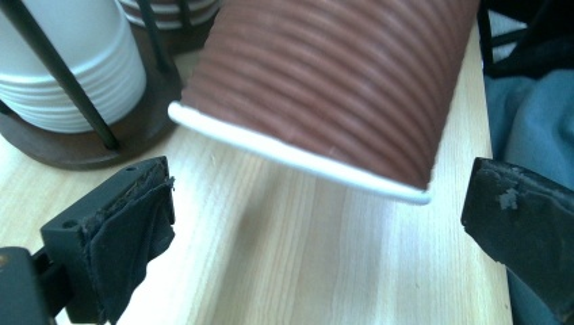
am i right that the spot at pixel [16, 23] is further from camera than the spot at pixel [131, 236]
Yes

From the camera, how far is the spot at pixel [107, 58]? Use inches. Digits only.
5.7

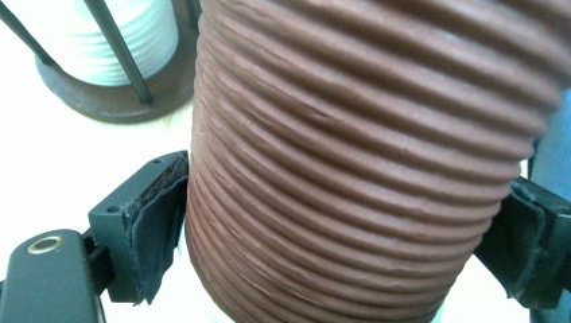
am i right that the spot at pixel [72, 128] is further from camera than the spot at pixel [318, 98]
Yes

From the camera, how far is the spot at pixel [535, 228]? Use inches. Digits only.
2.5

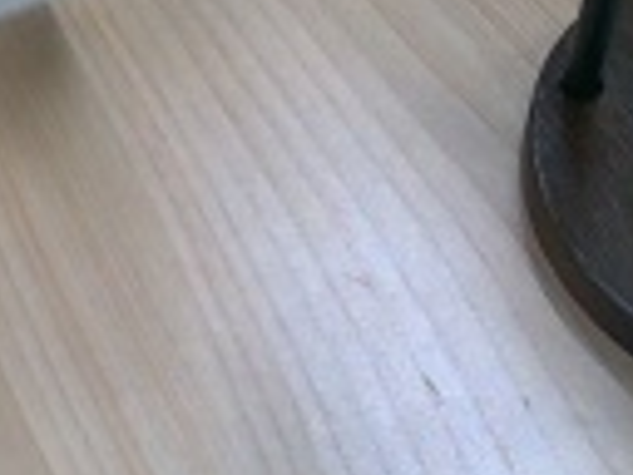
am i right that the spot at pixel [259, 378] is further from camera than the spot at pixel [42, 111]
No

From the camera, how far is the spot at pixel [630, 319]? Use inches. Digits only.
7.6

